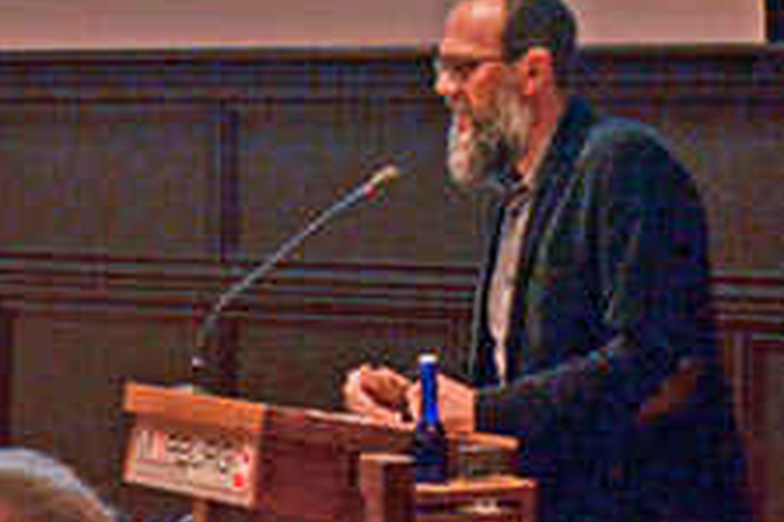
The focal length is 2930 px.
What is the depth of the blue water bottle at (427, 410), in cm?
428.5
